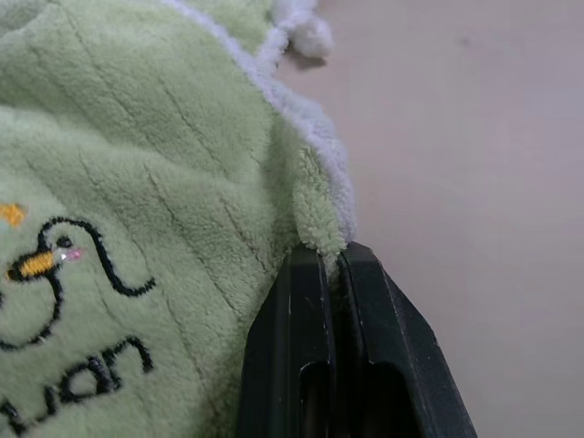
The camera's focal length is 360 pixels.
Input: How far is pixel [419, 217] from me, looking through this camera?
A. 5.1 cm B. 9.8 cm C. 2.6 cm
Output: B.
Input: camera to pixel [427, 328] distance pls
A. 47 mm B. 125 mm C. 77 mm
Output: C.
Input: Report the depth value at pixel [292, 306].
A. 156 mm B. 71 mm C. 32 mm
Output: B.
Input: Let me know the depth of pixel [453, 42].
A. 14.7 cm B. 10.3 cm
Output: A.
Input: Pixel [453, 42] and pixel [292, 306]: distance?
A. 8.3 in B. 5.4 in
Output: B.
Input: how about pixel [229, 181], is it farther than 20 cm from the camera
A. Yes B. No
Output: B.
